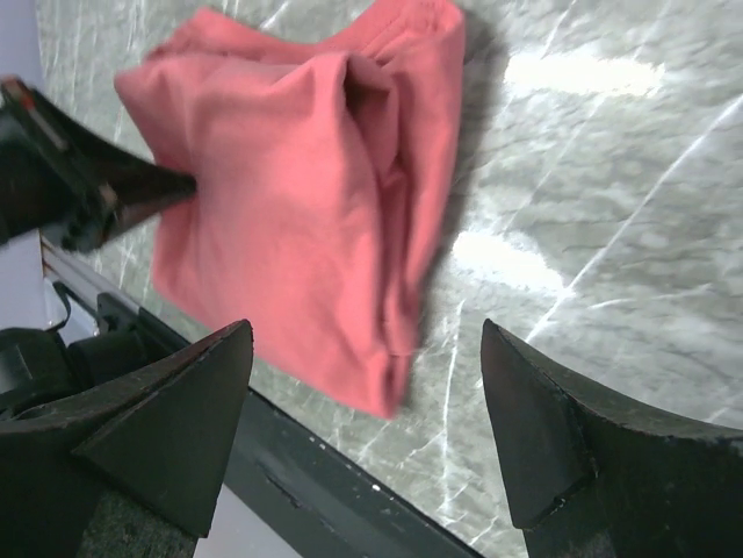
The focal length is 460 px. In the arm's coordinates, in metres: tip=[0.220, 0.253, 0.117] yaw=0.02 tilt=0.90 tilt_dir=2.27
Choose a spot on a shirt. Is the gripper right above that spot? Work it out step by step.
Shirt: pixel (290, 198)
Where the gripper would land: (503, 277)
Error right in the image ≈ -0.111 m
Error up in the image ≈ 0.038 m
Image right, in the arm's axes = (cos(yaw), sin(yaw)) = (cos(0.02), sin(0.02)) = (1.000, 0.020)
Image up, in the arm's axes = (-sin(yaw), cos(yaw)) = (-0.020, 1.000)
Move = error right × image right + error up × image up = -0.111 × (1.000, 0.020) + 0.038 × (-0.020, 1.000) = (-0.112, 0.036) m
Goal = tip + move = (0.220, 0.253) + (-0.112, 0.036) = (0.108, 0.289) m
Distance to move = √((-0.112)² + 0.036²) = 0.118 m
Lined up (within 0.02 m)? 0.118 ≥ 0.02, so no
